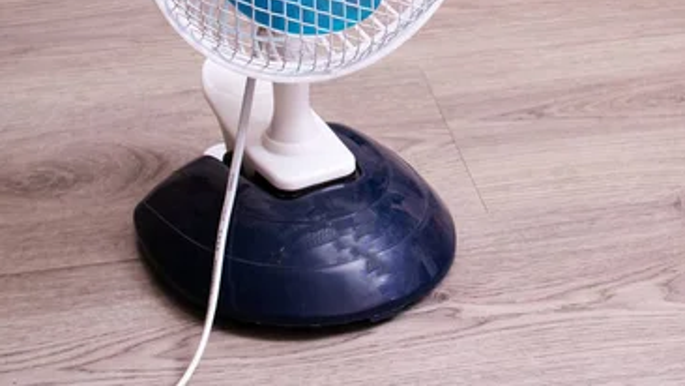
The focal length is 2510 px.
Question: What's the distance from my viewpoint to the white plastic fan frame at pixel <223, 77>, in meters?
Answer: About 1.245m from the camera.

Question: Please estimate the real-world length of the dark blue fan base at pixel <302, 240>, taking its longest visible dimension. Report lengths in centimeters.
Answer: Around 15.2cm long.

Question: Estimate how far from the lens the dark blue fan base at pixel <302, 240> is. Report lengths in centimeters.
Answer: It's roughly 120.1cm from the lens.

